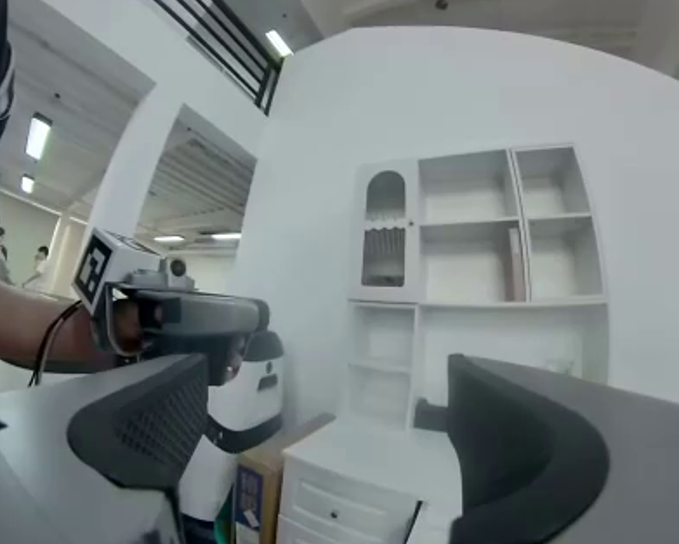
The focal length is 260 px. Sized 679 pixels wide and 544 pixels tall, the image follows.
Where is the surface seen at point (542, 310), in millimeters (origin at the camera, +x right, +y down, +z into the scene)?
(888, 194, 1011)

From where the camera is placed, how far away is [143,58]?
0.982 metres

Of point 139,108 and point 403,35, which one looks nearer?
point 139,108

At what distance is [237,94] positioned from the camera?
1650 millimetres

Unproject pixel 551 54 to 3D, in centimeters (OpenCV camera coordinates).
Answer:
(138.2, -130.5, 105.8)

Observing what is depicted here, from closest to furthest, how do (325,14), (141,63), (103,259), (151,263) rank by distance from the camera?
(103,259)
(151,263)
(141,63)
(325,14)

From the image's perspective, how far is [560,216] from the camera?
829mm

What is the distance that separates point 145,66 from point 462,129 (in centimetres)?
188.9

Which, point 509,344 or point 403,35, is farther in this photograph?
point 403,35

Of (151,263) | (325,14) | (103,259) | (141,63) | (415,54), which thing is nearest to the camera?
(103,259)

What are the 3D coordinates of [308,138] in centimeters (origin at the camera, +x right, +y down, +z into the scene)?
(-22.4, -95.9, 172.3)

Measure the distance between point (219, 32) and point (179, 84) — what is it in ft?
3.611

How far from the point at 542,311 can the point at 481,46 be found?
67.55 inches

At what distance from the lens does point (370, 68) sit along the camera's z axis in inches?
63.46

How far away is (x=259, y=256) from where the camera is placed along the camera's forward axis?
171.3 centimetres

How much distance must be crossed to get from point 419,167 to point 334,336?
3.113 feet

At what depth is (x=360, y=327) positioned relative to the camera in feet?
3.933

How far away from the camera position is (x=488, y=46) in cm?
124.7

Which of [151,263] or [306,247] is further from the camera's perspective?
[306,247]

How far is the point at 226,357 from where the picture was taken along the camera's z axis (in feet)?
0.681

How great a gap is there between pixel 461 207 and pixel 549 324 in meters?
0.681

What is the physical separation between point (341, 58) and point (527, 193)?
1.819m

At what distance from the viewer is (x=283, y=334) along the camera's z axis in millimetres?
1518
